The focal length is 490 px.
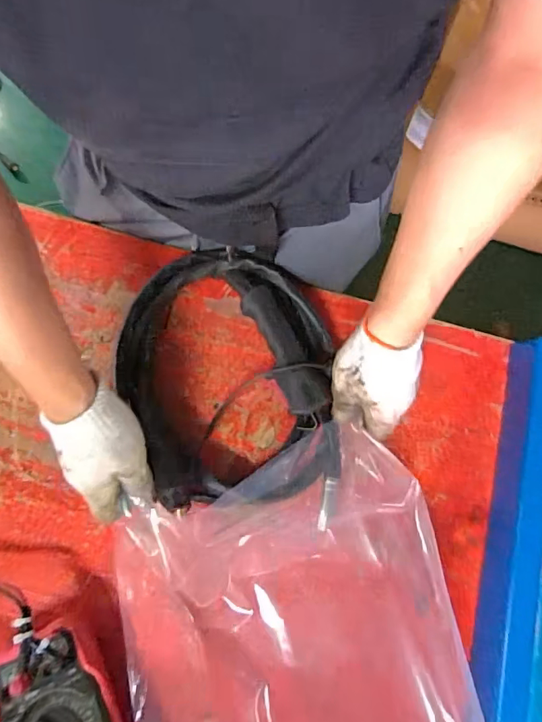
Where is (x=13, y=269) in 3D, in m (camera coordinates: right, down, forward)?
(-0.193, -0.070, 0.367)

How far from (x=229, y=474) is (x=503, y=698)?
32.0 cm

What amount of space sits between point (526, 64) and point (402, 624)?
1.640ft

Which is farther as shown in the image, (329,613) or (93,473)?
(329,613)

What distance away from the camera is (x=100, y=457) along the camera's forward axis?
0.432 metres

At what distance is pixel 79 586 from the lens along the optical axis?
511 mm

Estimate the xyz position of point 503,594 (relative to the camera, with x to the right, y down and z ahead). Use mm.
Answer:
(222, 222, 471)

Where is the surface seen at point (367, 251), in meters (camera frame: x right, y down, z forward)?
(0.111, -0.125, 0.547)

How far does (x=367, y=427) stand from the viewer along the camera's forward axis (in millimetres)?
510

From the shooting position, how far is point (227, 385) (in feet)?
1.868

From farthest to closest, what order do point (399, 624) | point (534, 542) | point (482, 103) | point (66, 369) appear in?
point (399, 624) > point (534, 542) > point (66, 369) > point (482, 103)

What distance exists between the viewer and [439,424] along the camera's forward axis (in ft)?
1.838

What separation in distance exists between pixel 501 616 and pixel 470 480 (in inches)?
5.14

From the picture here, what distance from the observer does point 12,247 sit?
0.365m

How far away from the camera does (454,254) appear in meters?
0.368

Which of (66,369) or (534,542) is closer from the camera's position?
(66,369)

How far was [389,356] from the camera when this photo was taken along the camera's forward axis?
441mm

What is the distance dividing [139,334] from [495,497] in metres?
0.430

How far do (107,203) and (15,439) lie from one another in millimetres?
283

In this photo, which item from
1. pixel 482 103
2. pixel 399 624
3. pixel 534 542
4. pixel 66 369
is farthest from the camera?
pixel 399 624

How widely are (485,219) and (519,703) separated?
40.7 cm

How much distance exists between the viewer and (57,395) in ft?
1.332
